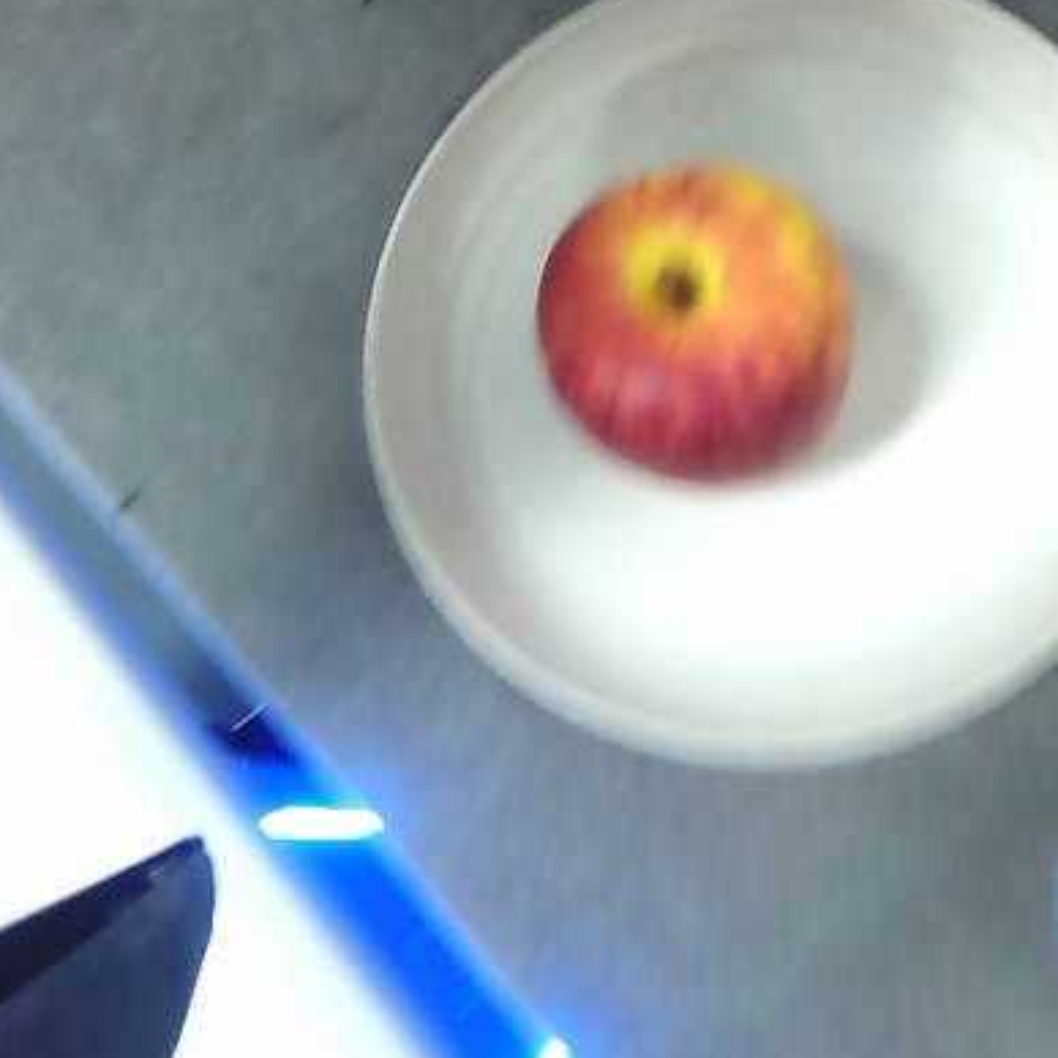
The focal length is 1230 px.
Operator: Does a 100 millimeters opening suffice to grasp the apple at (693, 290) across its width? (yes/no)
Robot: Yes
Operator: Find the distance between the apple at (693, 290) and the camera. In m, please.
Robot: ~0.254 meters
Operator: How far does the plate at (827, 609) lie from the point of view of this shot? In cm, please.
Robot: ~30.9 centimeters
